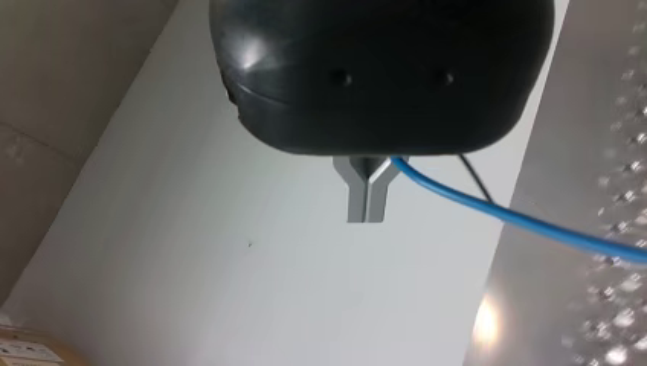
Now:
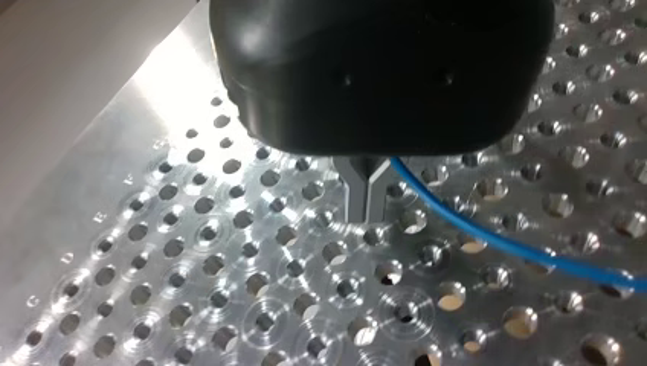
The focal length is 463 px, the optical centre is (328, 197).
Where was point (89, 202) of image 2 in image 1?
out of view
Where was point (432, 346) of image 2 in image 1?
out of view
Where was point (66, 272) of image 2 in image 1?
out of view
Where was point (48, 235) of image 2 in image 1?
out of view
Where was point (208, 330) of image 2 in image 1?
out of view
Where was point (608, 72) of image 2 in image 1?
out of view
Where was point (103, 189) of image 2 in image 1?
out of view
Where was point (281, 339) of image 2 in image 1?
out of view
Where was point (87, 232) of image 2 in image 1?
out of view
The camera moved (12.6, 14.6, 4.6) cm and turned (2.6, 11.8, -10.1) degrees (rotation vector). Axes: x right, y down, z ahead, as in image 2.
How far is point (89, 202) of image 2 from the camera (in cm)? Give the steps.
Same point in image 1: out of view, so can't triangulate
Depth by eye ~ 20.2 cm
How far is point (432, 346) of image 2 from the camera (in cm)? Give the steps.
Same point in image 1: out of view, so can't triangulate
Depth by eye ~ 13.3 cm
